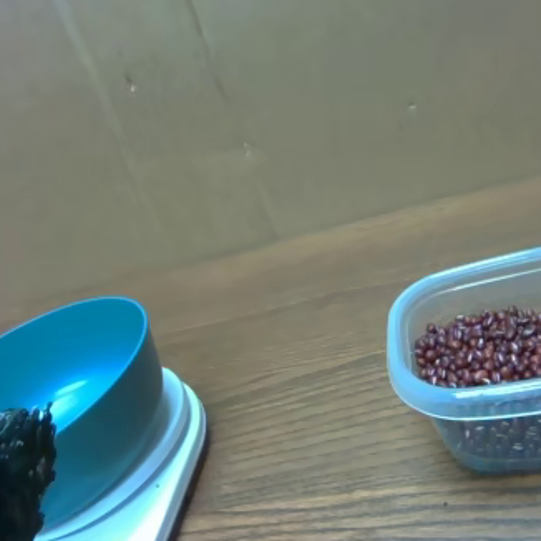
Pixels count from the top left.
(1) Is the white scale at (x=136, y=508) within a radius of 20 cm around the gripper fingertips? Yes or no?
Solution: no
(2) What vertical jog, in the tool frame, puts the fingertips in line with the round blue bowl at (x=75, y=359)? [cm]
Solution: down by 17.9 cm
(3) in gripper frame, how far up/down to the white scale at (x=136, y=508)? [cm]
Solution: down by 20.3 cm
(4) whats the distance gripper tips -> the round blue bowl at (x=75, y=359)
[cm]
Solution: 36.5 cm
